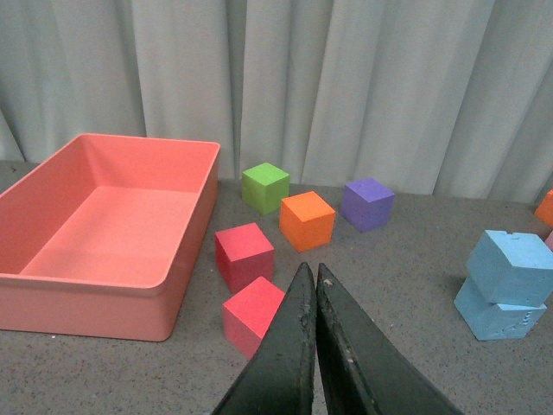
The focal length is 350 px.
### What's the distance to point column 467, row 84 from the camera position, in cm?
That's 57.0 cm.

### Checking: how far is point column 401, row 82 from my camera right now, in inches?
Maybe 22.8 in.

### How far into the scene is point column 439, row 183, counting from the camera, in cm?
70.3 cm, roughly.

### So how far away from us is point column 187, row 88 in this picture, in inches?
It's roughly 23.8 in from the lens.

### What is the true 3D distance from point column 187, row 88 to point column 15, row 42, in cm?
Around 30.6 cm, point to point.

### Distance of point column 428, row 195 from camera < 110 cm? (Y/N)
Y.

